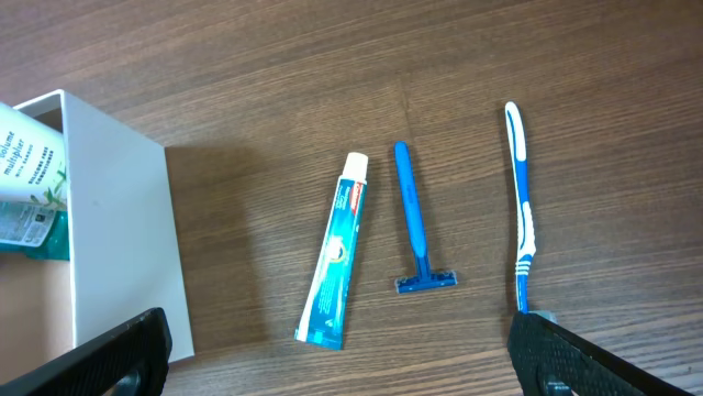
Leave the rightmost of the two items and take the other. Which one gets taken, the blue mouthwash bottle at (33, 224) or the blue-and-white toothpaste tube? The blue mouthwash bottle
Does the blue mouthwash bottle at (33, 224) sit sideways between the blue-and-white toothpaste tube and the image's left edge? Yes
